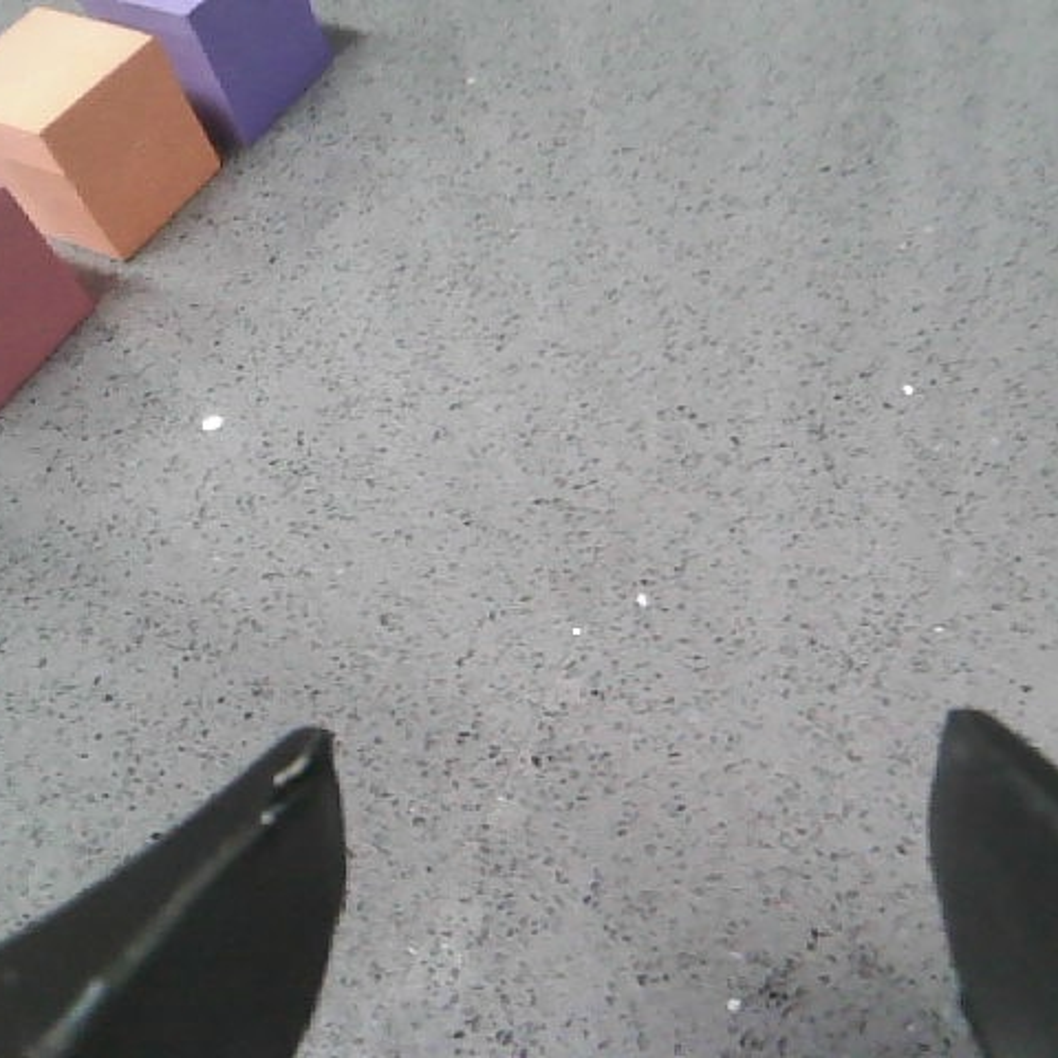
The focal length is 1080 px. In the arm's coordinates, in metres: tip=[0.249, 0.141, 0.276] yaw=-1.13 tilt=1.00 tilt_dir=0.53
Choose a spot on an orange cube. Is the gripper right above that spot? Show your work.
Orange cube: at (73, 111)
Where the gripper would land: below the picture
Gap right in the picture ≈ -0.210 m
Gap up in the picture ≈ 0.295 m
Picture right, in the arm's axes = (cos(yaw), sin(yaw)) = (cos(-1.13), sin(-1.13)) = (0.427, -0.904)
Picture up, in the arm's axes = (-sin(yaw), cos(yaw)) = (0.904, 0.427)
Move = gap right × picture right + gap up × picture up = -0.210 × (0.427, -0.904) + 0.295 × (0.904, 0.427) = (0.177, 0.316) m
Goal = tip + move = (0.249, 0.141) + (0.177, 0.316) = (0.426, 0.457) m
Distance to move = √(0.177² + 0.316²) = 0.362 m
Lined up (within 0.02 m)? 0.362 ≥ 0.02, so no
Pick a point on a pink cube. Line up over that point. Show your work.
Pink cube: at (9, 298)
Where the gripper would land: below the picture
Gap right in the picture ≈ -0.235 m
Gap up in the picture ≈ 0.239 m
Picture right, in the arm's axes = (cos(yaw), sin(yaw)) = (cos(-1.13), sin(-1.13)) = (0.427, -0.904)
Picture up, in the arm's axes = (-sin(yaw), cos(yaw)) = (0.904, 0.427)
Move = gap right × picture right + gap up × picture up = -0.235 × (0.427, -0.904) + 0.239 × (0.904, 0.427) = (0.116, 0.314) m
Goal = tip + move = (0.249, 0.141) + (0.116, 0.314) = (0.365, 0.455) m
Distance to move = √(0.116² + 0.314²) = 0.335 m
Lined up before moving (within 0.02 m)? 0.335 ≥ 0.02, so no
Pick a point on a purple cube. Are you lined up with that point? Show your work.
Purple cube: at (245, 56)
Where the gripper would land: below the picture
Gap right in the picture ≈ -0.173 m
Gap up in the picture ≈ 0.360 m
Picture right, in the arm's axes = (cos(yaw), sin(yaw)) = (cos(-1.13), sin(-1.13)) = (0.427, -0.904)
Picture up, in the arm's axes = (-sin(yaw), cos(yaw)) = (0.904, 0.427)
Move = gap right × picture right + gap up × picture up = -0.173 × (0.427, -0.904) + 0.360 × (0.904, 0.427) = (0.252, 0.310) m
Goal = tip + move = (0.249, 0.141) + (0.252, 0.310) = (0.501, 0.451) m
Distance to move = √(0.252² + 0.310²) = 0.400 m
Lined up (within 0.02 m)? 0.400 ≥ 0.02, so no
